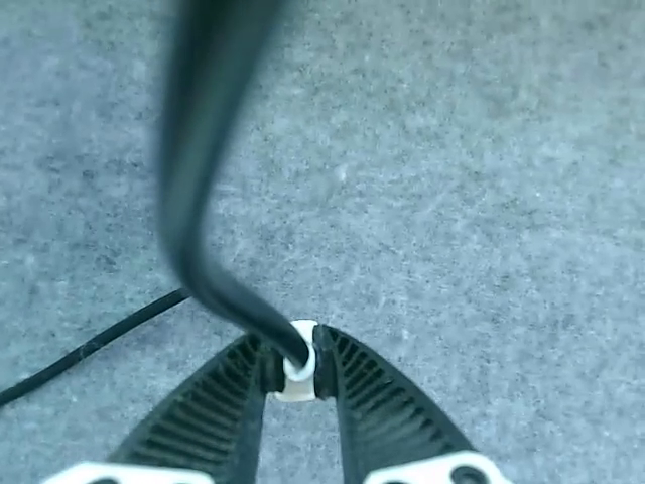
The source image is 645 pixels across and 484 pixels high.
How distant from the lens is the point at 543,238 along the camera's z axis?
0.197 metres

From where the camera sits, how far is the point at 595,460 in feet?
0.615

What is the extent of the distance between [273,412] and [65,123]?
153 mm

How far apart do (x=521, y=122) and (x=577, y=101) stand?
0.092 feet

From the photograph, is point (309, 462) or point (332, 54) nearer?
point (309, 462)

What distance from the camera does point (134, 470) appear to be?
0.075 metres

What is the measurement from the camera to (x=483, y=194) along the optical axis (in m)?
0.199

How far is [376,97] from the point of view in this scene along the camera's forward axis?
203mm

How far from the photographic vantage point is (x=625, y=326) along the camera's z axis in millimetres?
193

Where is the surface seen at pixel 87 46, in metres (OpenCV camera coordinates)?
(-0.110, -0.087, 0.203)

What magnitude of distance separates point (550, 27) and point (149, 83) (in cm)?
18.3

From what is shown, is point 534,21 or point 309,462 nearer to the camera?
point 309,462

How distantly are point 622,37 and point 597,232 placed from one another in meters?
0.093

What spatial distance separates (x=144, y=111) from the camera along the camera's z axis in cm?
19.9

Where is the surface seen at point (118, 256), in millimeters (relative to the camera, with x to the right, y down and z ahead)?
(-91, 6, 192)

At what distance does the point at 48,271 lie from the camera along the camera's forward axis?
0.191m

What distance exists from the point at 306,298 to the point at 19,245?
123mm

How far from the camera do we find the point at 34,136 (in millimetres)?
197

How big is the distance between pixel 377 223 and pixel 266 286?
55mm

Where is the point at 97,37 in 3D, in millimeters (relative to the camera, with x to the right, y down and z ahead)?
(-106, -91, 203)
